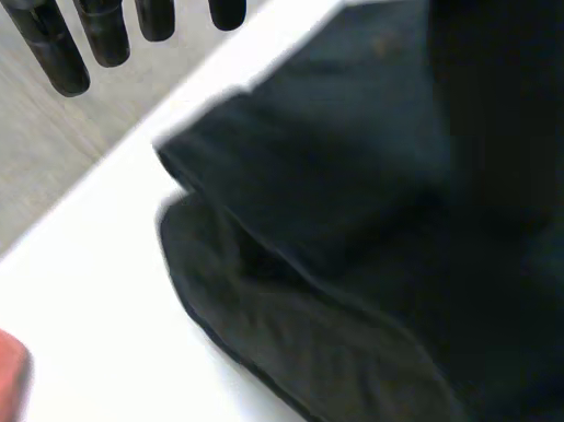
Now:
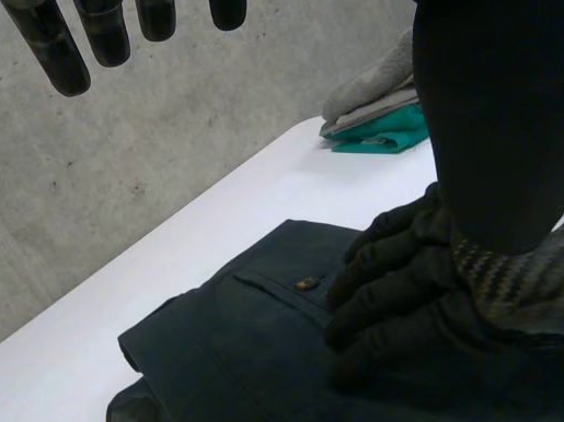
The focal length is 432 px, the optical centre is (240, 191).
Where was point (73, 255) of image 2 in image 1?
[115, 109]
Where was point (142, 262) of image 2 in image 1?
[186, 106]
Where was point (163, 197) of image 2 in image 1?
[200, 38]
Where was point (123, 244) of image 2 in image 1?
[164, 94]
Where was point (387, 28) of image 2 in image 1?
out of view
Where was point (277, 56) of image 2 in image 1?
out of view
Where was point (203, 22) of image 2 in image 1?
out of view
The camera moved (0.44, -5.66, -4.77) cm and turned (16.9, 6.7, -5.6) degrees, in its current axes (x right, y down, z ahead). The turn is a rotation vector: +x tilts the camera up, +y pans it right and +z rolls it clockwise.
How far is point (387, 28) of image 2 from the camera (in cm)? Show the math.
In image 1: out of view, so can't triangulate
Estimated depth ~ 123.4 cm
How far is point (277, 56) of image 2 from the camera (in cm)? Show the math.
In image 1: out of view, so can't triangulate
Estimated depth ~ 95.7 cm
